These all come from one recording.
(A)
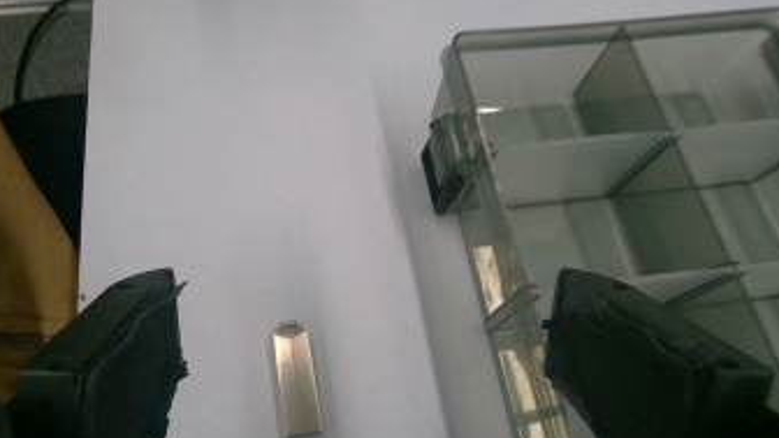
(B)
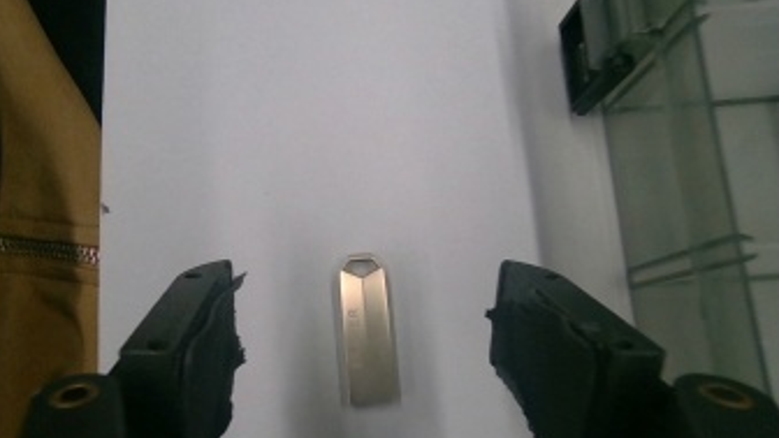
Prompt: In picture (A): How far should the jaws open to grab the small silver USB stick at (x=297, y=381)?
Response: 14 millimeters

